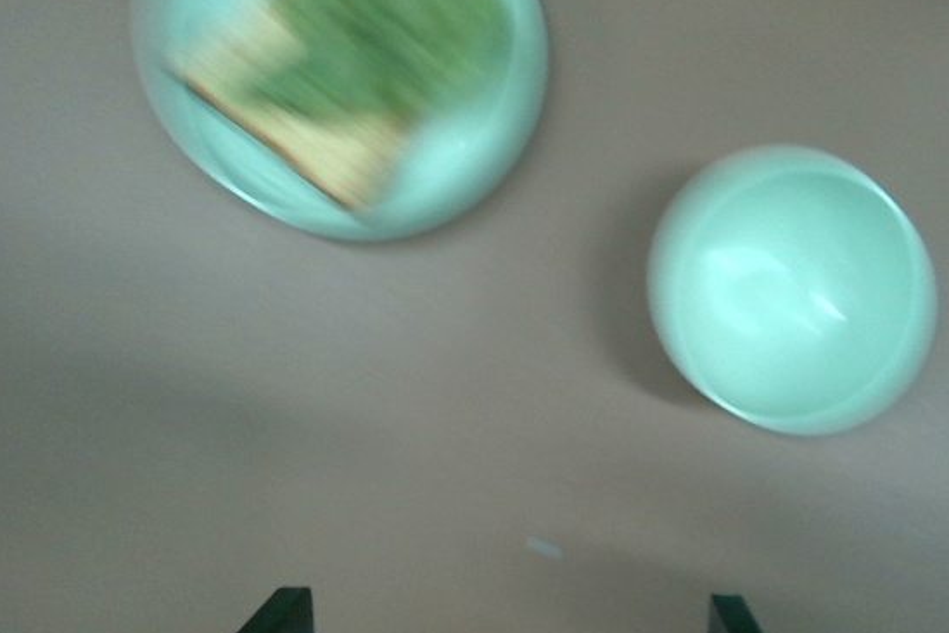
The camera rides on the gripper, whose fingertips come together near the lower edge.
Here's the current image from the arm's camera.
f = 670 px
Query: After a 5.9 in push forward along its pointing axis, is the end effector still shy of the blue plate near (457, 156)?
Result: Yes.
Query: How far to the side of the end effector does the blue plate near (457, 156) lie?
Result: Left 4.3 cm.
